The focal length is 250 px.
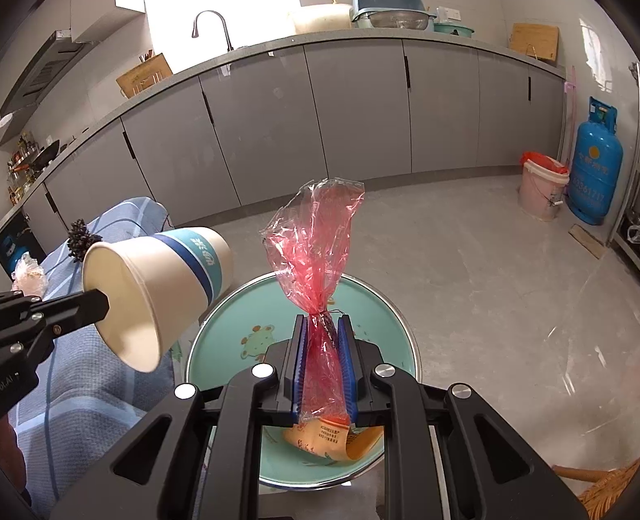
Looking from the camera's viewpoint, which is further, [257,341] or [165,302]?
[257,341]

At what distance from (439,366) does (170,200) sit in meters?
1.26

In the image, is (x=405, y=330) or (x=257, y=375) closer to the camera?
(x=257, y=375)

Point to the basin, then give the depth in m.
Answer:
(384,318), 0.229 m

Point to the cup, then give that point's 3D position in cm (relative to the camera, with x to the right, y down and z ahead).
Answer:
(155, 286), at (-6.5, 1.0, 8.5)

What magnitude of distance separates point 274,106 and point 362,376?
1.02 meters

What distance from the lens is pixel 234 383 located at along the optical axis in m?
0.07

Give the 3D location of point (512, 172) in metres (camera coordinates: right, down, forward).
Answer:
(1.139, -0.522, 1.112)

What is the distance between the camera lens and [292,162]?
102.2 centimetres

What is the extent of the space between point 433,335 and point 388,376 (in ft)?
2.02

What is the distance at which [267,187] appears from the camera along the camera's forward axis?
3.556ft

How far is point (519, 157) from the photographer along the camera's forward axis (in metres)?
1.04

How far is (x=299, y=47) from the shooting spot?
69.6 cm

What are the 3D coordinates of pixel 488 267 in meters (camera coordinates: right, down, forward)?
(0.567, 0.026, 0.717)

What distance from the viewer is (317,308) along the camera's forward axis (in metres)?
0.11

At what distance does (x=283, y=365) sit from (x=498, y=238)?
1014mm

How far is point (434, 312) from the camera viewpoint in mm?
649

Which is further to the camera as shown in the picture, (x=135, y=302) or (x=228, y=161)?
(x=228, y=161)

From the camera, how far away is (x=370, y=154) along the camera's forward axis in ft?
3.37
